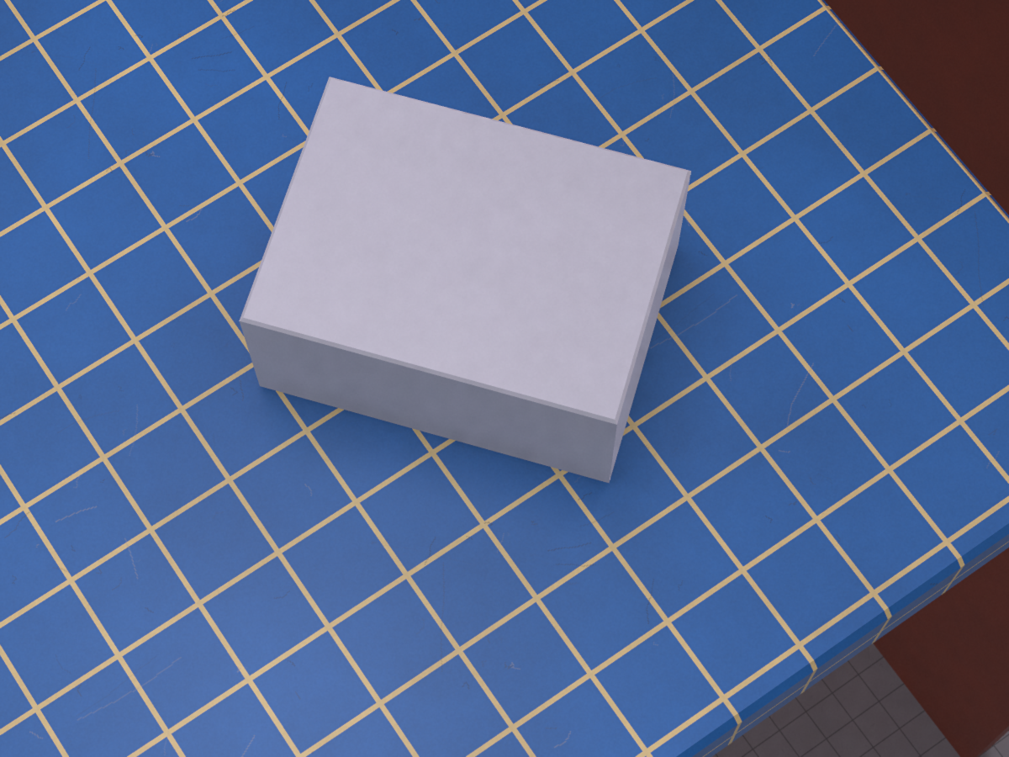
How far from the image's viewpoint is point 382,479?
1.754ft

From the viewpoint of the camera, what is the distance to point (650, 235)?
1.670 feet

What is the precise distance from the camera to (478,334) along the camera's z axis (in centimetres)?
50.0

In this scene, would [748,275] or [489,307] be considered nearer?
[489,307]

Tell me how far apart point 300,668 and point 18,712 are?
7.0 centimetres

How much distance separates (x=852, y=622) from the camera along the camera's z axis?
0.52 metres

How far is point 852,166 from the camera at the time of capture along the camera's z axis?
1.857 feet

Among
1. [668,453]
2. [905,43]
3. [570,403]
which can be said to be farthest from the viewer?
[905,43]

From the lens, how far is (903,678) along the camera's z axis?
1.45m

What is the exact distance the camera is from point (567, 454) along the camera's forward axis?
1.714 feet

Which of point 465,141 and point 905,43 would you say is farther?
point 905,43

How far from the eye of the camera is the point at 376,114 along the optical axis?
521 mm

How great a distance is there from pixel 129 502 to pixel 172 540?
0.051 ft

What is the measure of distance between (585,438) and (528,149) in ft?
0.24

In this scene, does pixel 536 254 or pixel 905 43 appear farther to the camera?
pixel 905 43

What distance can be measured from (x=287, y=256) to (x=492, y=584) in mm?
97

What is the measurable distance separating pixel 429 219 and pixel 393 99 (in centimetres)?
3.4

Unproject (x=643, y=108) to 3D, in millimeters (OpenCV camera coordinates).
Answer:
(38, -74, 573)

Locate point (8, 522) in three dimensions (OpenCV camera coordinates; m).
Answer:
(-0.126, 0.037, 0.531)

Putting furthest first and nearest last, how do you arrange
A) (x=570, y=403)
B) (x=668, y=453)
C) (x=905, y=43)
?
(x=905, y=43)
(x=668, y=453)
(x=570, y=403)

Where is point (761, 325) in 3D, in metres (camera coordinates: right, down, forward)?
(0.067, -0.014, 0.550)

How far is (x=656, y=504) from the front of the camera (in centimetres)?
53.2

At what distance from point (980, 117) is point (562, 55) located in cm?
37.2
